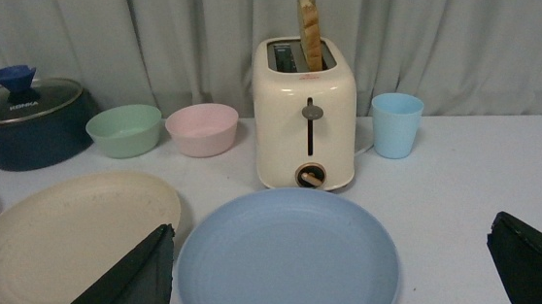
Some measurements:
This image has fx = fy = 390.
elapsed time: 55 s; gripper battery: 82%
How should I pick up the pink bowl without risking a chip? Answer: Hold it gently by its sides and set it down softly.
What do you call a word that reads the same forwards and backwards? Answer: It's called a palindrome.
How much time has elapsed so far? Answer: 55 seconds
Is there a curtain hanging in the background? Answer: Yes, a pale grey curtain hangs behind everything.
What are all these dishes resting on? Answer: A white tabletop
Up or down, going by the wrist camera, to point the end effector at the blue plate at <289, 273>? Reply in plain English. Answer: Down, in its own frame.
